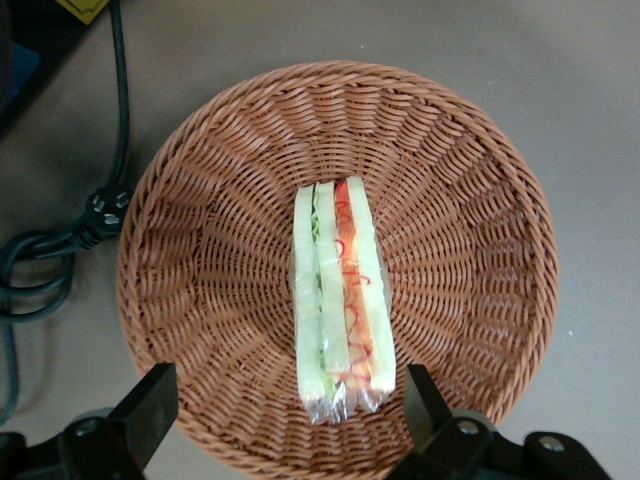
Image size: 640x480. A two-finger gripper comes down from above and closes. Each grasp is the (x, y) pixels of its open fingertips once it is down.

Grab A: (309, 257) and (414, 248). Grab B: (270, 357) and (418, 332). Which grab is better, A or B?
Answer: B

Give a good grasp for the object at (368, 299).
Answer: [[279, 337], [404, 312]]

